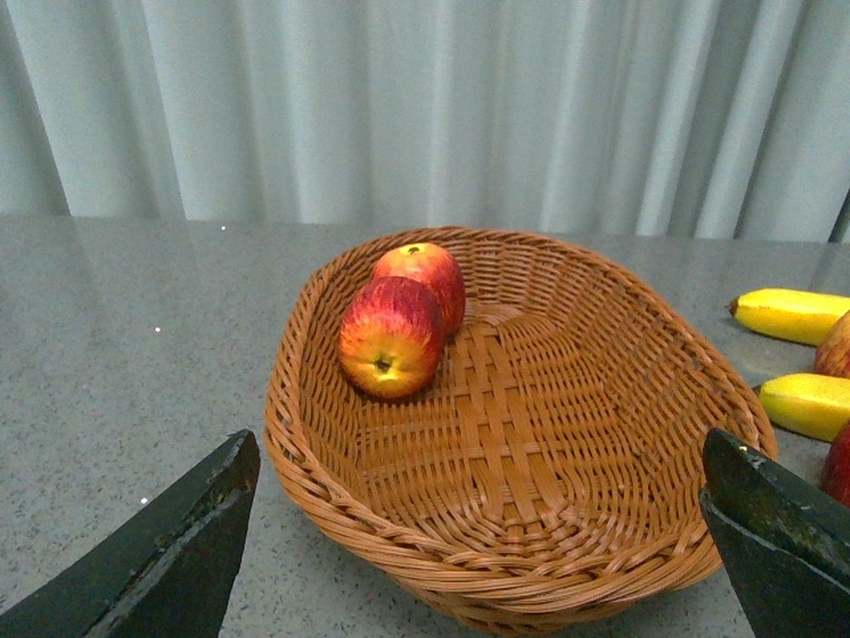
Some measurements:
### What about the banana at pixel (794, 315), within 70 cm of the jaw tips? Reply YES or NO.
YES

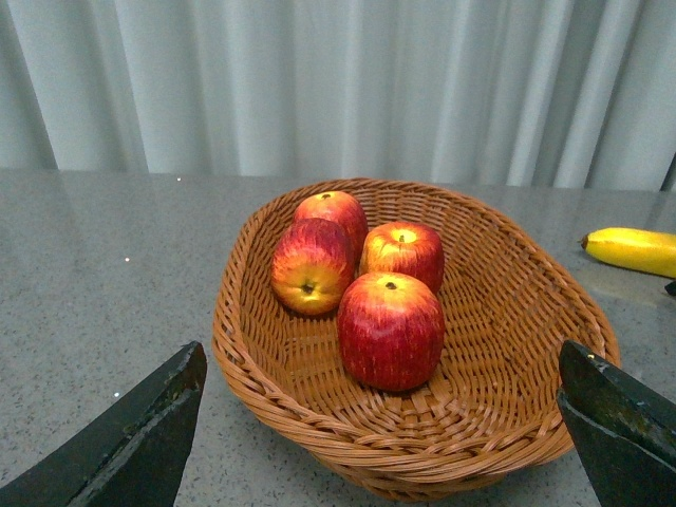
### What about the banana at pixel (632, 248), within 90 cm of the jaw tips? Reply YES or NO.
YES

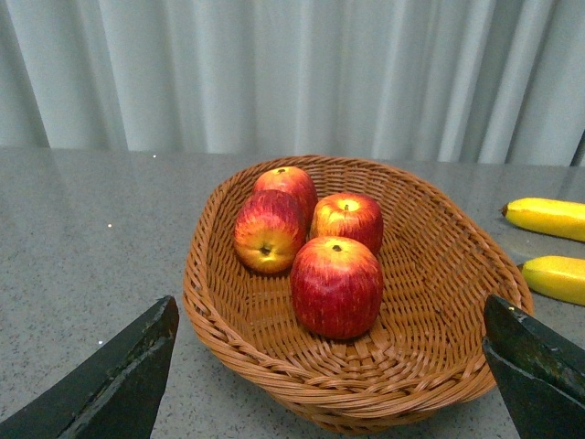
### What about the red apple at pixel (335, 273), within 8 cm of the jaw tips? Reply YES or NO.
NO

